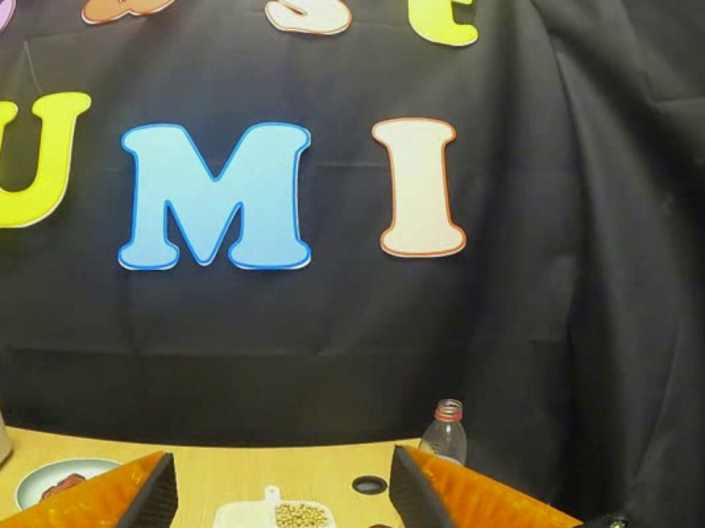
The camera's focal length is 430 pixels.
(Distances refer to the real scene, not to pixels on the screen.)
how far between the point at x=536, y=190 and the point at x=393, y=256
13.2in.

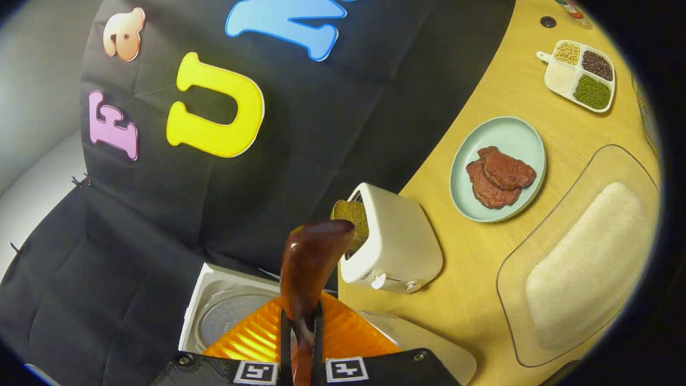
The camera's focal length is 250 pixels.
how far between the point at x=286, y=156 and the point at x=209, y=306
17.9in.

